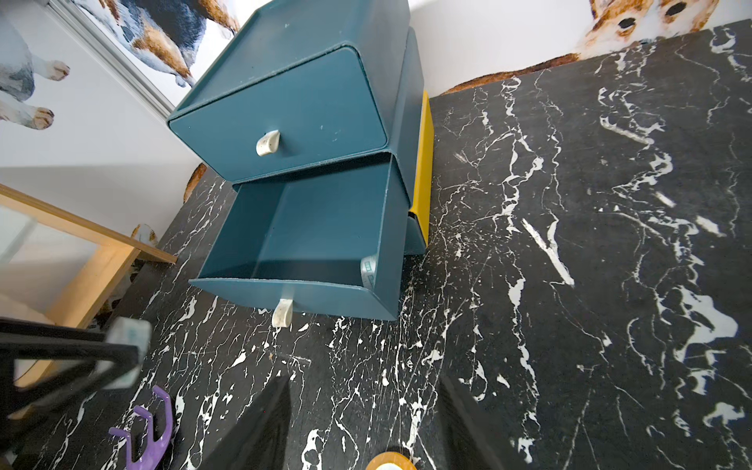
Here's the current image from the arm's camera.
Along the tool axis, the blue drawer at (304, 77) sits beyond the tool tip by 0.136 metres.
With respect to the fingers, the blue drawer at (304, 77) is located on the left.
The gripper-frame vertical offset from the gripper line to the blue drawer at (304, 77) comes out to 0.099 metres up.
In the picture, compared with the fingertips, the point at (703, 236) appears higher.
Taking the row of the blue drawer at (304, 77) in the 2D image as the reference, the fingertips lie below it.
